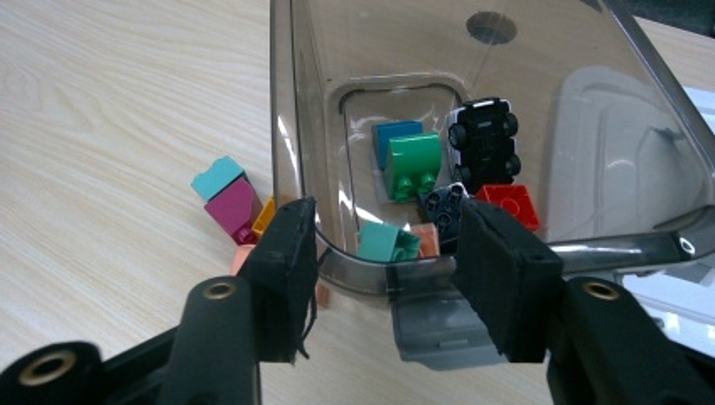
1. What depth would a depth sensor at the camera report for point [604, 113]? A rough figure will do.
298 millimeters or so.
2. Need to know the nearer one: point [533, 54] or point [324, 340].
That's point [324, 340].
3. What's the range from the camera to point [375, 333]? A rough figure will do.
227 millimeters.
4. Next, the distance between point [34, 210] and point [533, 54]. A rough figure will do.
Approximately 432 millimeters.
